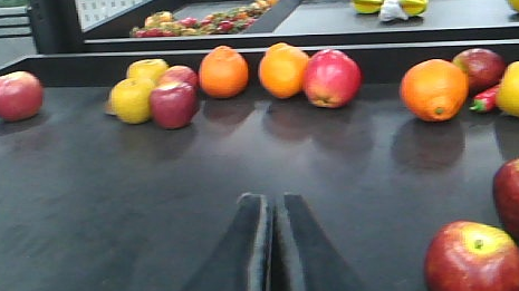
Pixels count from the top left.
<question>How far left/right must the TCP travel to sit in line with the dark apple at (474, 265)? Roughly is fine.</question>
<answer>The left/right displacement of the dark apple at (474, 265) relative to the tool tip is 15 centimeters right.</answer>
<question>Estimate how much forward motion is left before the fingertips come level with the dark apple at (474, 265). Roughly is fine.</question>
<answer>To be level with the dark apple at (474, 265), the gripper must still advance 23 centimeters.</answer>
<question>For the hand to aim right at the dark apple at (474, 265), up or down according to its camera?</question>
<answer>To aim directly at the dark apple at (474, 265), the end effector must shift, in its own camera frame, down.</answer>
